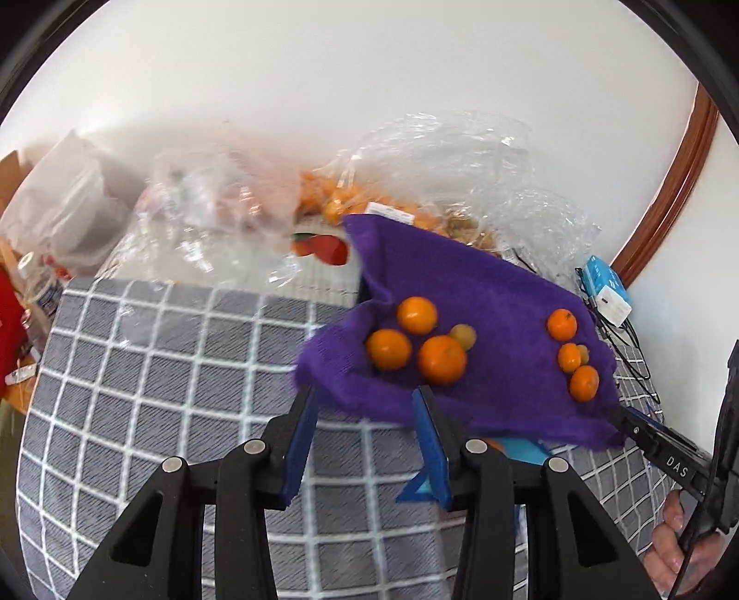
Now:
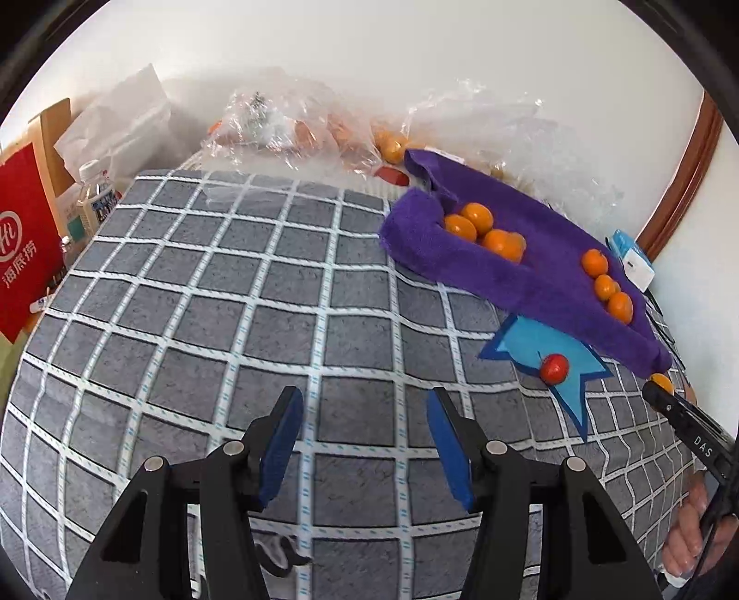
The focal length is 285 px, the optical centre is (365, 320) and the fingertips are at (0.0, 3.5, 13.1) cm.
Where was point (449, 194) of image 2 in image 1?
[381, 296]
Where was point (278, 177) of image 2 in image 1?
[195, 285]
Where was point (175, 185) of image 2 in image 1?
[98, 306]
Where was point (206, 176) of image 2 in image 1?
[125, 291]
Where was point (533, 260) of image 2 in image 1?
[482, 352]
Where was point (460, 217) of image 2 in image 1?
[390, 331]
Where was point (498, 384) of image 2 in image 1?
[415, 526]
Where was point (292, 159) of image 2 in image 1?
[217, 241]
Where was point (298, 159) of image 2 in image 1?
[223, 239]
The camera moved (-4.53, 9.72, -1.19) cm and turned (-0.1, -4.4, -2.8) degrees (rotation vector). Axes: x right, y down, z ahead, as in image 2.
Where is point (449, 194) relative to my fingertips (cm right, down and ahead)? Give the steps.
In image 1: (381, 296)
Lens distortion: too large to triangulate
Estimated depth: about 24.1 cm
Right of the camera: about 7.9 cm
Down from the camera: about -11.9 cm
Offset = (right, down, depth) - fingertips = (7.9, -11.9, 24.1) - (0.0, 3.5, 13.1) = (7.9, -15.4, 11.0) cm
Between the fingers? no
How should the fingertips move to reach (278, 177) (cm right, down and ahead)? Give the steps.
In image 1: (195, 285)
Lens distortion: too large to triangulate
Estimated depth: about 22.9 cm
Right of the camera: about -7.9 cm
Down from the camera: about -13.2 cm
Offset = (right, down, depth) - fingertips = (-7.9, -13.2, 22.9) - (0.0, 3.5, 13.1) = (-7.9, -16.7, 9.8) cm
Between the fingers? no
